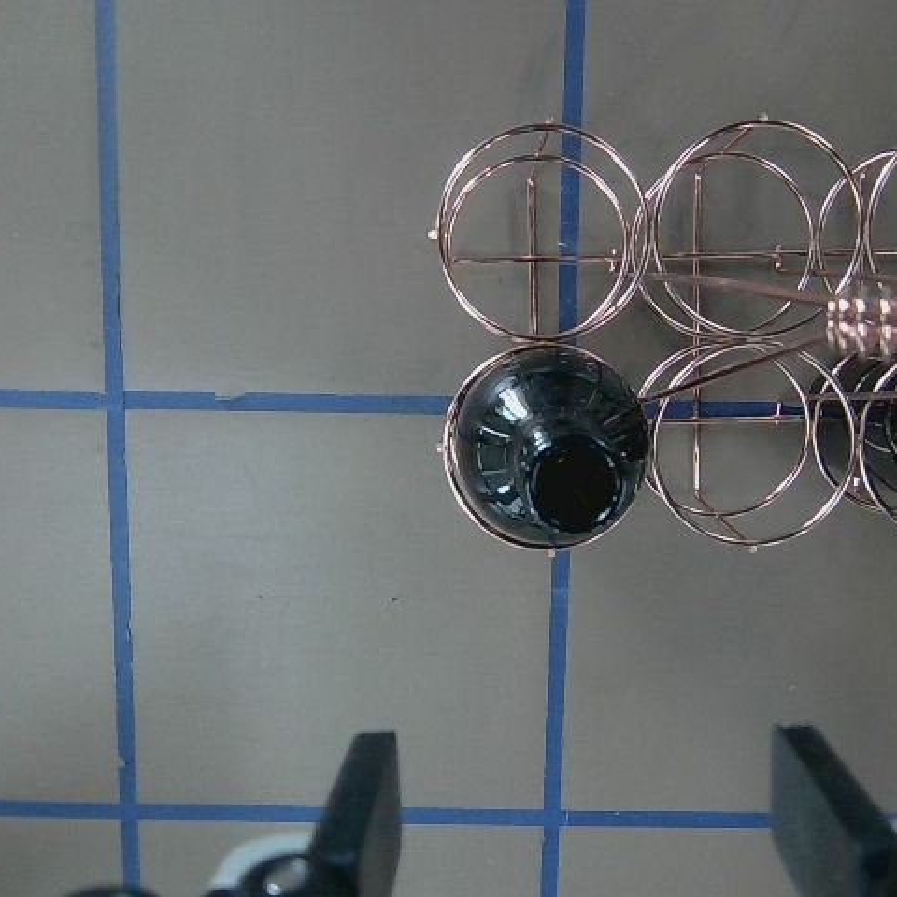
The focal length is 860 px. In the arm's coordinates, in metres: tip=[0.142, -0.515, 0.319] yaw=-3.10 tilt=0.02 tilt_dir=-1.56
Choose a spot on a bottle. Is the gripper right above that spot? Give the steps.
Bottle: at (537, 484)
Where the gripper would land: (541, 511)
Offset right in the picture ≈ -0.007 m
Offset up in the picture ≈ 0.046 m
Picture right, in the arm's axes = (cos(yaw), sin(yaw)) = (cos(-3.10), sin(-3.10)) = (-0.999, -0.042)
Picture up, in the arm's axes = (-sin(yaw), cos(yaw)) = (0.042, -0.999)
Move = offset right × picture right + offset up × picture up = -0.007 × (-0.999, -0.042) + 0.046 × (0.042, -0.999) = (0.009, -0.046) m
Target = tip + move = (0.142, -0.515) + (0.009, -0.046) = (0.151, -0.561) m
Distance to move = √(0.009² + (-0.046)²) = 0.047 m
Lined up (within 0.02 m)? 0.047 ≥ 0.02, so no
